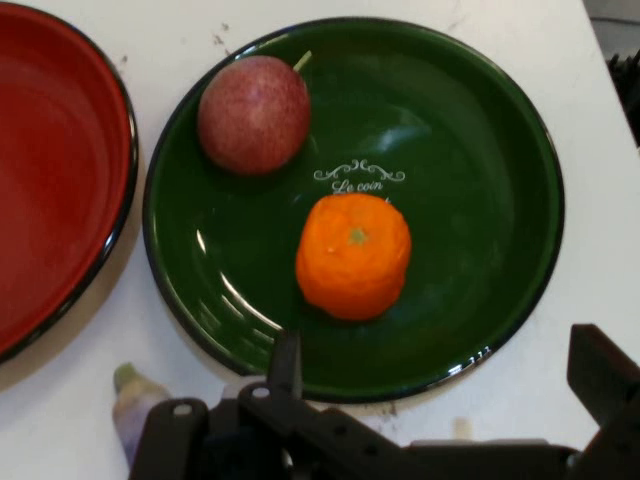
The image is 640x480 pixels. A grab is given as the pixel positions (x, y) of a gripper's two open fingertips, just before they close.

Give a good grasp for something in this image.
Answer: [[278, 268], [430, 256]]

